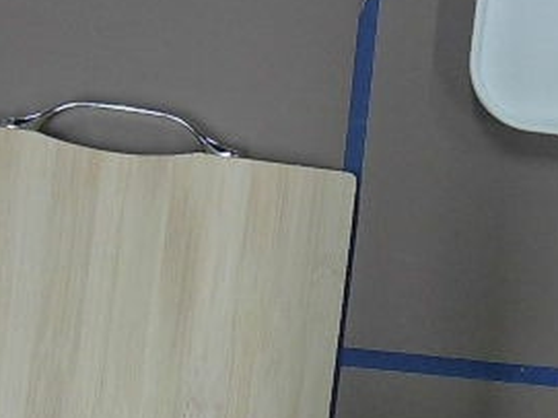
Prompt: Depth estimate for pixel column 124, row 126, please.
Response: The camera is 0.500 metres from pixel column 124, row 126.

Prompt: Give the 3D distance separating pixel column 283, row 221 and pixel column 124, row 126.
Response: The distance is about 0.094 metres.

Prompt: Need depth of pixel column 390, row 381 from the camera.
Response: Around 0.495 metres.

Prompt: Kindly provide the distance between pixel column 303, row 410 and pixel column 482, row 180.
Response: Just about 0.153 metres.

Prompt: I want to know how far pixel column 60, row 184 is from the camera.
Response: Maybe 0.491 metres.

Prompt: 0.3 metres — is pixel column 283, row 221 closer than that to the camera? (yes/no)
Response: no

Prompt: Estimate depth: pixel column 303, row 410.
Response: About 0.484 metres from the camera.

